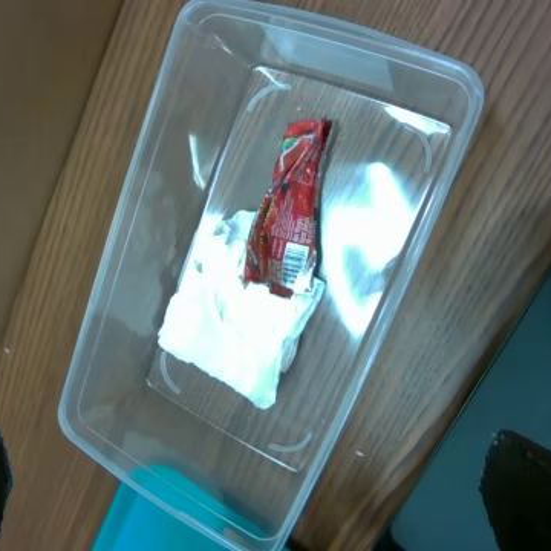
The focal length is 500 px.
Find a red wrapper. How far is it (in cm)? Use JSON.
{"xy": [280, 259], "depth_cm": 35.6}
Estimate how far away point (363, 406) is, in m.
0.380
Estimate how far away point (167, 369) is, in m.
0.442
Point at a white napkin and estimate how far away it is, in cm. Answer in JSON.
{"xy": [233, 326], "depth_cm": 38.9}
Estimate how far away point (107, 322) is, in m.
0.363
